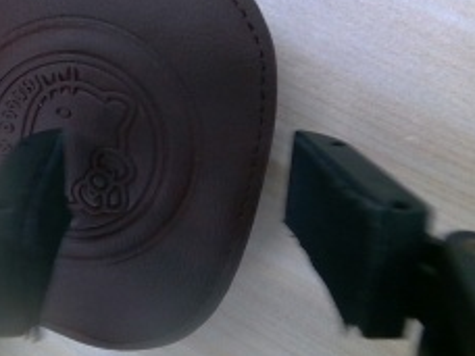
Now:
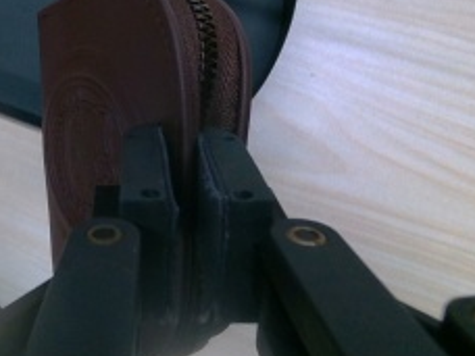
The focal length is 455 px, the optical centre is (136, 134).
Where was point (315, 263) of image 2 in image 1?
on the gripper
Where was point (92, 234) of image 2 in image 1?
on the gripper
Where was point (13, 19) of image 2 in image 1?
out of view
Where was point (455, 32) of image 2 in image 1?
out of view
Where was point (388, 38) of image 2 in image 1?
out of view
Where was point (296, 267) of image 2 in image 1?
on the gripper
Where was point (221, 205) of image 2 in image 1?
on the gripper
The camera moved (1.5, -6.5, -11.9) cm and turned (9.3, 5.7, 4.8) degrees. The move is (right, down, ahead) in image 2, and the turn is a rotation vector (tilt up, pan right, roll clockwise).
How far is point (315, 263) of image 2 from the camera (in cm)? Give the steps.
Same point in image 1: it moves with the camera, so can't triangulate
Depth ~ 6.4 cm
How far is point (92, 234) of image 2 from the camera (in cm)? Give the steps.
Same point in image 1: it moves with the camera, so can't triangulate
Depth ~ 7.2 cm
